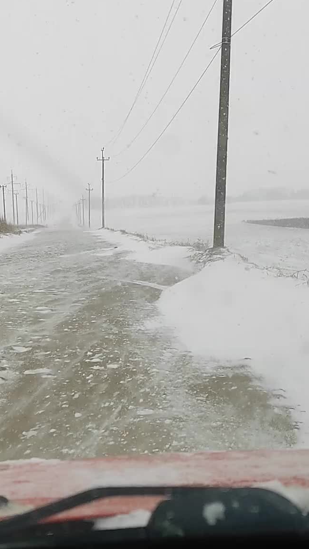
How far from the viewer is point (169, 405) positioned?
5.05 meters

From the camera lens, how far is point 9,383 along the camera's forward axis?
226 inches

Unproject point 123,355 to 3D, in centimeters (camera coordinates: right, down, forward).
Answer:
(-36, 94, 680)

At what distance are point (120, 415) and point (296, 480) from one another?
2.76 m

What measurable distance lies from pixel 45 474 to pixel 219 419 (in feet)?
8.49

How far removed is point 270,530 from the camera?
184 cm

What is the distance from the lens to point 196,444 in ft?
13.8

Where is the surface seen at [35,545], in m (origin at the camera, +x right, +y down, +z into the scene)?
(-0.36, 0.82, 1.77)

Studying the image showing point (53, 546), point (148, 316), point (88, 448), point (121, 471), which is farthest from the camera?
point (148, 316)

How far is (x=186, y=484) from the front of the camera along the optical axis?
2073mm

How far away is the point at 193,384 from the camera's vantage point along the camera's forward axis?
5710 mm

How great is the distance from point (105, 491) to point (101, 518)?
0.13 m

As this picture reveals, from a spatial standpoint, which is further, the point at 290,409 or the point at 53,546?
the point at 290,409

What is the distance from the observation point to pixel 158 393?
17.7 feet

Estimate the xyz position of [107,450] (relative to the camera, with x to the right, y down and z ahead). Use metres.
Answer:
(-0.32, 1.21, 4.02)

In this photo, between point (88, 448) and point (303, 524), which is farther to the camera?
point (88, 448)

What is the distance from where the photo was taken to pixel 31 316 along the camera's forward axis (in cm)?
924

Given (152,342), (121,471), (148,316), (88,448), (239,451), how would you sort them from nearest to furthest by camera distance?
(121,471) → (239,451) → (88,448) → (152,342) → (148,316)

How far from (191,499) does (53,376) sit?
419 cm

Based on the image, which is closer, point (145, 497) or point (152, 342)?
point (145, 497)

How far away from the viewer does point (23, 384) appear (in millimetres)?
5699

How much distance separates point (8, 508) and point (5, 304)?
8.75 m

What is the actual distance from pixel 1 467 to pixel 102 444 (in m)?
1.64
